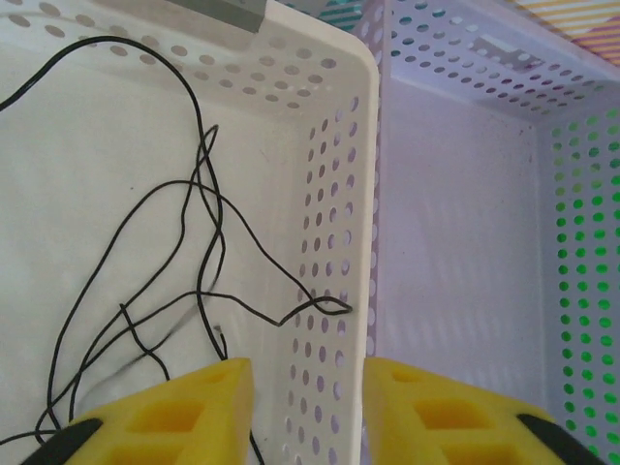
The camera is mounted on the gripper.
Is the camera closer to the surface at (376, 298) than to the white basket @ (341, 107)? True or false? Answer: True
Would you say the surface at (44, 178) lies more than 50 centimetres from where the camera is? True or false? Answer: False
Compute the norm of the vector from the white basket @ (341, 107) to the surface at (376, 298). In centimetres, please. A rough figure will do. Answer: 11 centimetres
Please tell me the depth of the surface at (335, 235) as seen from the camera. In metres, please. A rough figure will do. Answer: 0.20 metres
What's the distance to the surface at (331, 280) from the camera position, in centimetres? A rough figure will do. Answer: 20 centimetres
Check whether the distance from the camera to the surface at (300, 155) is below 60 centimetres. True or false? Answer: True
